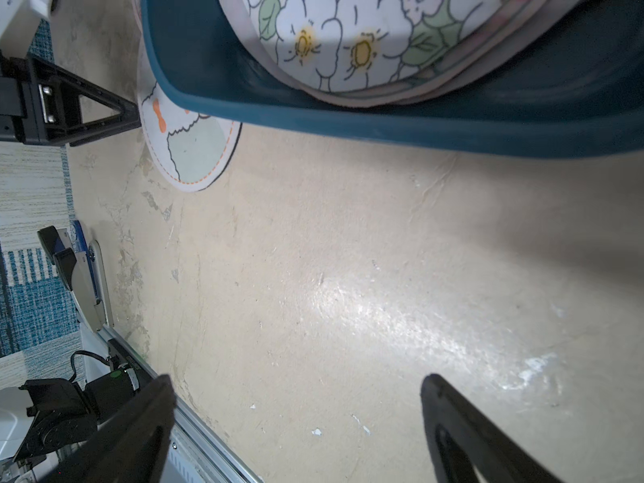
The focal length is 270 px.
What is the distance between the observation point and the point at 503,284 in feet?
0.48

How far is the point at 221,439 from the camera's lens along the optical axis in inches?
12.89

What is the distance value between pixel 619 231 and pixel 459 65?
9.3 centimetres

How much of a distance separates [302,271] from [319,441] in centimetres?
14.1

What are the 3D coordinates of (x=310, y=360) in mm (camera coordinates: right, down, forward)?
(-10, 92, 227)

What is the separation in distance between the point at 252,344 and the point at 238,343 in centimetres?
2.3

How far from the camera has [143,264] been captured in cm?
36.8

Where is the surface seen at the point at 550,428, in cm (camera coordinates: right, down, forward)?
(11.4, 8.8, 14.8)

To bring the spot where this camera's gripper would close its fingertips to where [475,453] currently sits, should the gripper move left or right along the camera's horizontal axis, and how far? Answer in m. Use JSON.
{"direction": "right", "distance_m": 0.046}

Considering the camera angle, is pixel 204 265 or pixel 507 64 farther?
pixel 204 265

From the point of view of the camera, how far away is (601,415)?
137 mm

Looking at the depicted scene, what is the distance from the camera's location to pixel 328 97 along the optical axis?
162 mm

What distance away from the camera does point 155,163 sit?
1.014 feet

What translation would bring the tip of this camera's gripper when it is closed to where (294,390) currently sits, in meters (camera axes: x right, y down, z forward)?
(-0.018, 0.075, 0.148)

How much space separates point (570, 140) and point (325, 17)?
0.14 metres

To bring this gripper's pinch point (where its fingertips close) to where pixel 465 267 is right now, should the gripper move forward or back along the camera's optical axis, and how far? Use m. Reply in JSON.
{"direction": "forward", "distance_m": 0.060}

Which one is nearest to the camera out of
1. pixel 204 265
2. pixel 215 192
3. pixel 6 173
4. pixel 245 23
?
pixel 245 23

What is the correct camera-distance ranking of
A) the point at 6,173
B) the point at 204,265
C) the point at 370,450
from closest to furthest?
1. the point at 370,450
2. the point at 204,265
3. the point at 6,173

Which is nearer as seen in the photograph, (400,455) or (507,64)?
(507,64)

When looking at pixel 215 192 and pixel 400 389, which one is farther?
pixel 215 192

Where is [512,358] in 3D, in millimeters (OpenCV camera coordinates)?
(99, 57, 151)

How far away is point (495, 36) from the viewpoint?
0.12 meters

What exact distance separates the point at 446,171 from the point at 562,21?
0.07 m

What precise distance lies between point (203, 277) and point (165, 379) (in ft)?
0.71

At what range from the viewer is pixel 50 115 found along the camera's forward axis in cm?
21.7

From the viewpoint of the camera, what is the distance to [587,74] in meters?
0.11

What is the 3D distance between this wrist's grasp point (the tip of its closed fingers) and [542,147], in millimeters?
98
